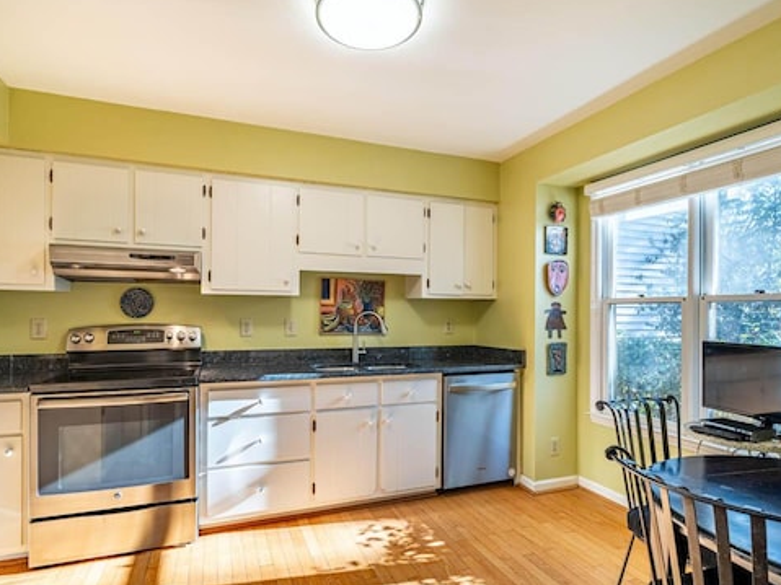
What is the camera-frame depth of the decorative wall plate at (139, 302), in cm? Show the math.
Edges: (118, 302), (155, 302)
Actual size parallel to the image plane ≈ 24.7 cm
Apparent size = 155 - 118 = 37 px
Focal length ≈ 450 px
Depth = focal length × actual size / apparent size = 450 × 24.7 / 37 = 300.4 cm
